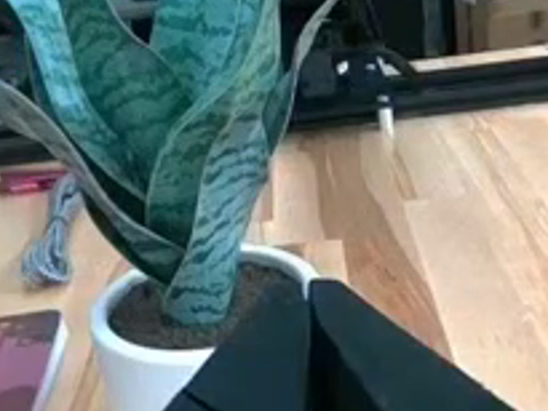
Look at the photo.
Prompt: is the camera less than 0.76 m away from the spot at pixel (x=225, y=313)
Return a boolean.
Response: true

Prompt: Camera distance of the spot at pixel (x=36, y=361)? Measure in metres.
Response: 0.441 m

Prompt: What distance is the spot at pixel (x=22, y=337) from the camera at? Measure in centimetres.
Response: 46.1 cm

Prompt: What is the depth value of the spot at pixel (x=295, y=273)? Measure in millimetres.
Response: 366 mm

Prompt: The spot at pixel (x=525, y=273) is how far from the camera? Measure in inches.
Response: 19.0 in

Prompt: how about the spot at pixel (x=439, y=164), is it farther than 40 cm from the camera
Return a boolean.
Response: true

